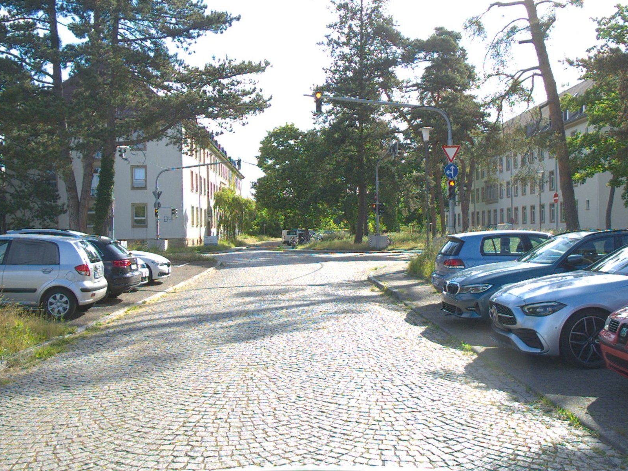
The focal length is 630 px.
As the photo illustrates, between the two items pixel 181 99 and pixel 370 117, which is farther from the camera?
pixel 370 117

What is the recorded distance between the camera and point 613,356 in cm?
616

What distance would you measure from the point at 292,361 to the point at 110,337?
144 inches

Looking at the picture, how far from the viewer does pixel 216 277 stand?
23.2m

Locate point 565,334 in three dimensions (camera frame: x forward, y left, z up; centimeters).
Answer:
(714, -282, -106)

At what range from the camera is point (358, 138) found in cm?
5335

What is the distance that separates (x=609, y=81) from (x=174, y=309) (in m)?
10.5

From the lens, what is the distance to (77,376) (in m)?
6.97

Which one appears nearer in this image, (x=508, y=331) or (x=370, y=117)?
(x=508, y=331)

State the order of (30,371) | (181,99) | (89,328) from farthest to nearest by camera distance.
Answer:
(181,99), (89,328), (30,371)

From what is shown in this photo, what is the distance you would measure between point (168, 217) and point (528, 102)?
39.1 metres

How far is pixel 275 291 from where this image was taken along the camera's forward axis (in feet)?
54.1

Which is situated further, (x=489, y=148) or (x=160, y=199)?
(x=160, y=199)

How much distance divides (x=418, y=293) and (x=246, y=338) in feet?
22.5

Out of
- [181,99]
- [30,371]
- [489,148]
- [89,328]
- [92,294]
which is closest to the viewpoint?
[30,371]

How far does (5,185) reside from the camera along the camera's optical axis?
59.7 metres

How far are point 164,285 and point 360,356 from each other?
12650 mm

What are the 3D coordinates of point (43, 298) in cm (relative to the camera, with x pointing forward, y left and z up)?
(1169, 501, -111)

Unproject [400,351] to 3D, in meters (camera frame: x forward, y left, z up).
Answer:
(8.11, -1.11, -1.41)

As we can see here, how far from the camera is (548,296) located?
24.2ft

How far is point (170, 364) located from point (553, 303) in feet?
14.8

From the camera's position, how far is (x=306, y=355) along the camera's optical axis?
25.6 ft

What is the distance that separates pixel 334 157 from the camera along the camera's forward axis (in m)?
53.6
